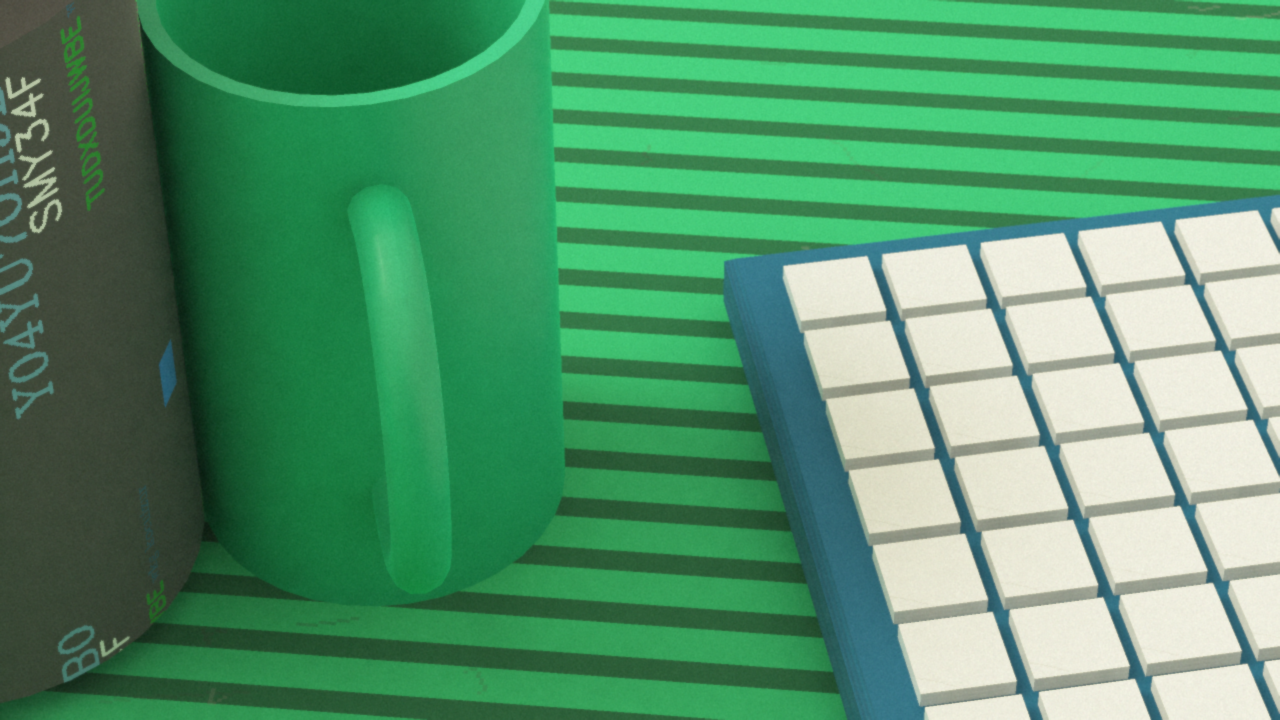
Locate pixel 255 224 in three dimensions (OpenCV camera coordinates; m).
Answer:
(-0.061, -0.021, 0.527)

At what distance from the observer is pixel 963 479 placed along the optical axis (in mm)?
578

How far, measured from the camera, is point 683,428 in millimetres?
614

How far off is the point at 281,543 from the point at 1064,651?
0.136 metres

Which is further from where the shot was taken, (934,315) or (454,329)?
(934,315)

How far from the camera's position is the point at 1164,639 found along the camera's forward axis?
1.798 feet

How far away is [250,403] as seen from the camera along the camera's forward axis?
556 mm

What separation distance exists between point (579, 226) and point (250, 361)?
0.125 metres

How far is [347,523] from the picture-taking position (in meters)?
0.567

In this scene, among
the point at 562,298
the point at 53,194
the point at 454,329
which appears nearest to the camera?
the point at 53,194

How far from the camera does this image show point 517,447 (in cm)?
57.2

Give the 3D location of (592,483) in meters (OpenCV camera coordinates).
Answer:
(-0.009, 0.022, 0.603)

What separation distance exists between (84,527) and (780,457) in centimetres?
12.7

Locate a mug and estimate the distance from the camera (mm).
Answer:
(338, 227), 524 mm

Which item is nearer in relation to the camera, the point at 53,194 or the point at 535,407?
the point at 53,194

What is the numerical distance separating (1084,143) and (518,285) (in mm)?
171

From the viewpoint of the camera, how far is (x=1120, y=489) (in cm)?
57.5

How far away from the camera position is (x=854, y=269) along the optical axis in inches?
24.45
